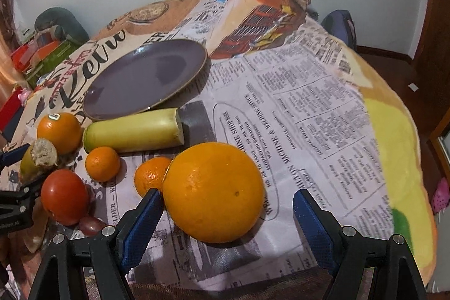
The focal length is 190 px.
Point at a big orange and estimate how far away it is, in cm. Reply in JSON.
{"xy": [214, 192], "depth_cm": 9.3}
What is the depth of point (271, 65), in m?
0.228
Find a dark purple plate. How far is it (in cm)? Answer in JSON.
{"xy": [146, 77], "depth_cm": 25.4}
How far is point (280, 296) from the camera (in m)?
0.092
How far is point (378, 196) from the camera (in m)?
0.111
